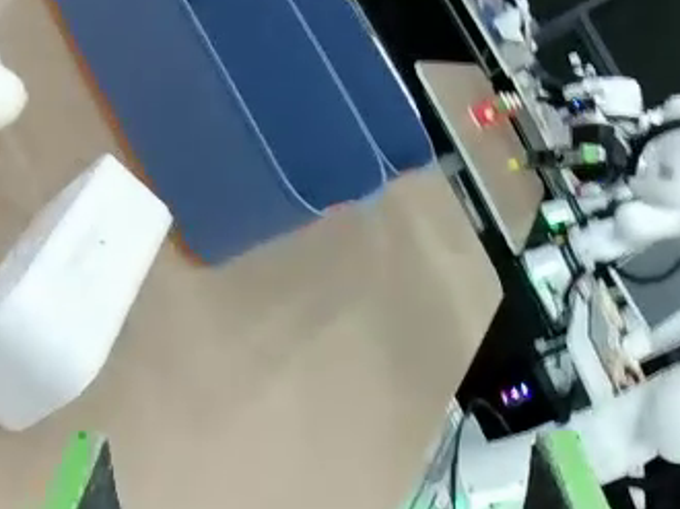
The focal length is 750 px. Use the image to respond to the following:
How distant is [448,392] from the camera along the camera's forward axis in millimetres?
787

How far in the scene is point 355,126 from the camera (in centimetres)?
62.2

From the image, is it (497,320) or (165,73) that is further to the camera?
(497,320)

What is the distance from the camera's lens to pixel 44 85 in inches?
17.24

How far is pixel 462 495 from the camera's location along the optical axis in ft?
3.397

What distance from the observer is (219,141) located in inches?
17.79

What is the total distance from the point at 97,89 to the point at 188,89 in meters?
0.075

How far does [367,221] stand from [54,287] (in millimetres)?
556

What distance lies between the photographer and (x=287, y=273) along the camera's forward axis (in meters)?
0.600

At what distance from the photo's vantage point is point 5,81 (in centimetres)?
35.1

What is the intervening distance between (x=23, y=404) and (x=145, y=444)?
0.366 ft

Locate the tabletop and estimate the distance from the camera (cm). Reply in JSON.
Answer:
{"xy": [254, 421], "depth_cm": 47.7}

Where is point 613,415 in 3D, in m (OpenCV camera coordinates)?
(0.389, 0.227, 1.000)

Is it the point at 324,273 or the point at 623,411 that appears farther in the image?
the point at 623,411

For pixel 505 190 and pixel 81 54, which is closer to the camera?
pixel 81 54

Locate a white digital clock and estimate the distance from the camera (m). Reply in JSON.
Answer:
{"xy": [56, 291], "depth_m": 0.275}

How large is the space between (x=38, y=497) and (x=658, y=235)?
2.008m

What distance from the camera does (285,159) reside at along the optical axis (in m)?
0.649

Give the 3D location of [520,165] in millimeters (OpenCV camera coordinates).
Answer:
(677, -329, 2735)
